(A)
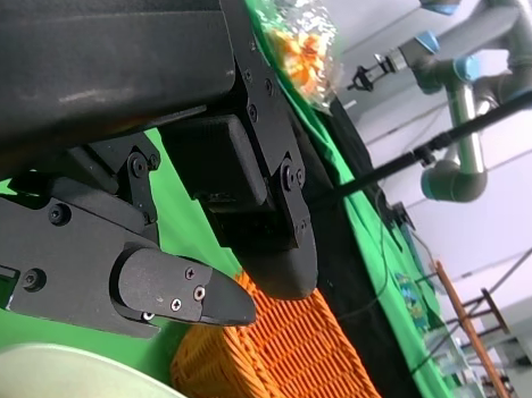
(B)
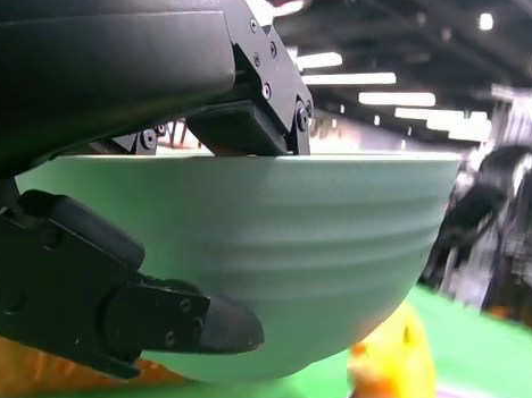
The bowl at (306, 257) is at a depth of 16 cm.
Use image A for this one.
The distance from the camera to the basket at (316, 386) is 46 cm.
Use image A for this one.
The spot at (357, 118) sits 161 cm from the camera.
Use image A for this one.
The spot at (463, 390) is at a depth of 96 cm.
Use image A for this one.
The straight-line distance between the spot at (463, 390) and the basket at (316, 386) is 66 cm.
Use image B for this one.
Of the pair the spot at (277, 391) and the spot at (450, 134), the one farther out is the spot at (450, 134).
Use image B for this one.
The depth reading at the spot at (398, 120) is 585 cm.
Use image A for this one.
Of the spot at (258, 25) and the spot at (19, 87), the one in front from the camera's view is the spot at (19, 87).
